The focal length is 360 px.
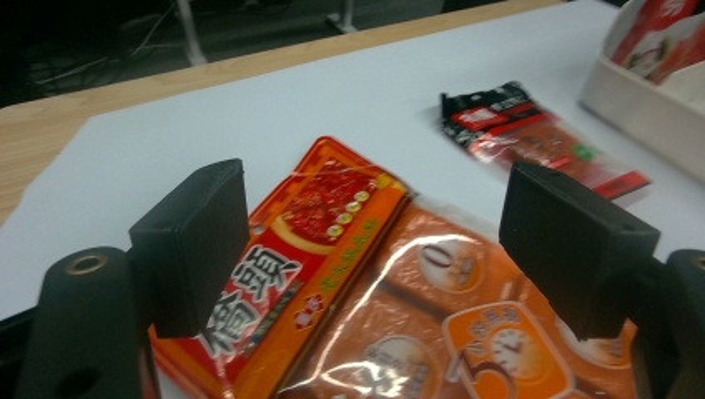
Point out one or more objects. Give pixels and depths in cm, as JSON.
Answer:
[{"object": "red header", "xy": [323, 206], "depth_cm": 24.4}]

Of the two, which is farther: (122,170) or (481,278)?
(122,170)

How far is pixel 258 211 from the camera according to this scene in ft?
0.794

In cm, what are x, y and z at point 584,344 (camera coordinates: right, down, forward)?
(11.7, 7.3, 18.0)

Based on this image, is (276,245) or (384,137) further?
(384,137)

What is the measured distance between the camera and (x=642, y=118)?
31.3 cm

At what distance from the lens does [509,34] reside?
1.527ft

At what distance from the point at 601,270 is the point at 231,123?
290 millimetres

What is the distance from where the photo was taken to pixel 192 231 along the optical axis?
7.4 cm

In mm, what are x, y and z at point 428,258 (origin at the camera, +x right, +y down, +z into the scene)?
(44, 34, 210)

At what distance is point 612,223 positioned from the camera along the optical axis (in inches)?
2.82

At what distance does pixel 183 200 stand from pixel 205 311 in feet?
0.083

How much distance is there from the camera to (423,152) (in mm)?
300

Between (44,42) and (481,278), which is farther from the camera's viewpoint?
(44,42)

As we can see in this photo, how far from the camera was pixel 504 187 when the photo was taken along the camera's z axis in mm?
281

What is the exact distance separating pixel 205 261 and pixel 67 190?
0.234 meters

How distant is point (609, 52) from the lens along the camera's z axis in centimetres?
32.3

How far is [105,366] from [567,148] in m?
0.317
